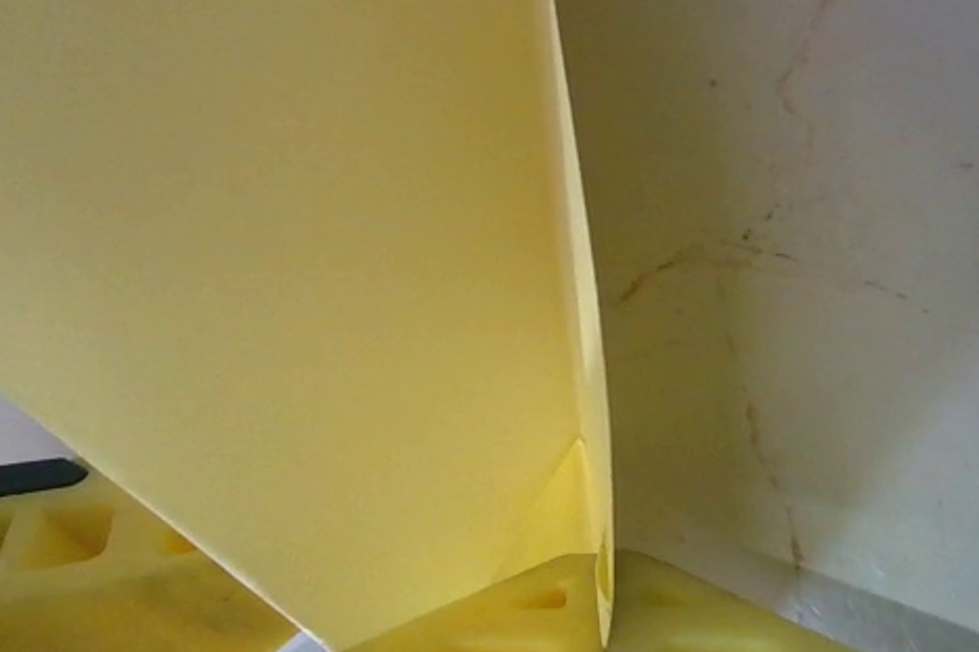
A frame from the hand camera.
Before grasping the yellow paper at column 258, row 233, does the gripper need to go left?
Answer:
Yes
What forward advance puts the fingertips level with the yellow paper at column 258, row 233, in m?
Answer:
0.016
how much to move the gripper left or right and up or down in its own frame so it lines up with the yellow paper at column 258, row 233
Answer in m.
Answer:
left by 0.039 / up by 0.038
